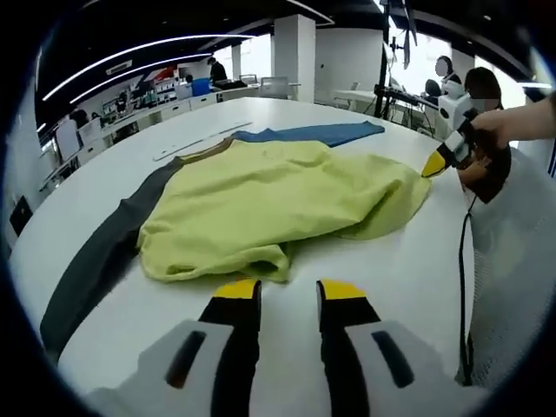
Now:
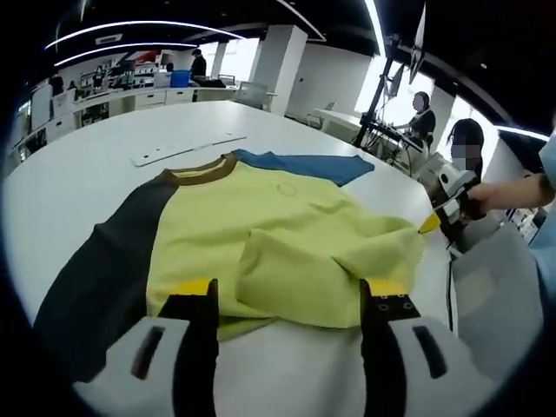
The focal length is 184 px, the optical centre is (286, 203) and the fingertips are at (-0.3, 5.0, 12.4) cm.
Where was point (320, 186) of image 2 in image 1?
[308, 146]
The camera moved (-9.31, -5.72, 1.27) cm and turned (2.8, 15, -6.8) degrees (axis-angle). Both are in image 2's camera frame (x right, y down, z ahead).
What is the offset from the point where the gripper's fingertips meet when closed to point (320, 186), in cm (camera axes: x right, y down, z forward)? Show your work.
Same point in image 1: (308, 146)
Lens distortion: small
Without the rotation = (308, 146) rotated by (-2.8, -15, 6.8) degrees = (266, 156)
Parallax in x = 266 − 320 = -54 px
Pixels from centre = 266 − 286 = -20 px
Depth = (focal length × move right − pixels from centre × move ahead) / parallax = (184 × (-9.31) − (-20) × 1.27) / (-54) = (-1713.04 − (-25.4)) / (-54) = -1687.64 / (-54) = 31.3 cm
Right of the camera = (x − centre x) × depth / focal length = (320 − 286) × 31.3 / 184 = 5.8 cm
Down from the camera = (y − centre y) × depth / focal length = (186 − 203) × 31.3 / 184 = -2.9 cm
From the fingertips = (right, down, depth) − fingertips = (5.8, -2.9, 31.3) − (-0.3, 5.0, 12.4) = (6.1, -7.9, 18.9) cm
Would the fingertips close on that exact spot? no
